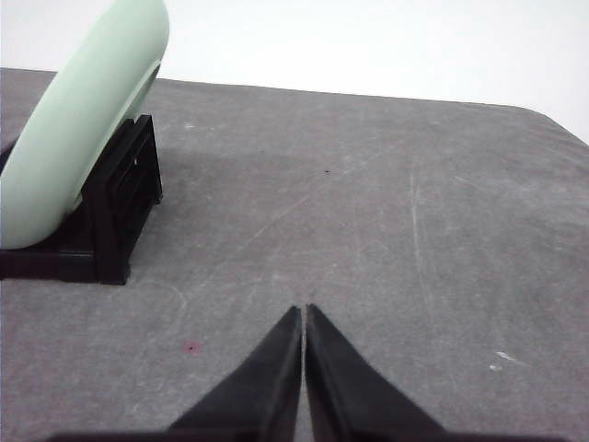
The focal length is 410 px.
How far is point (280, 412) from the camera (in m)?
0.076
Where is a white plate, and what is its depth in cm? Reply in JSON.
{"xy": [98, 91], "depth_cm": 20.8}
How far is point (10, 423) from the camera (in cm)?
20.3
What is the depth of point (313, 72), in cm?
68.2
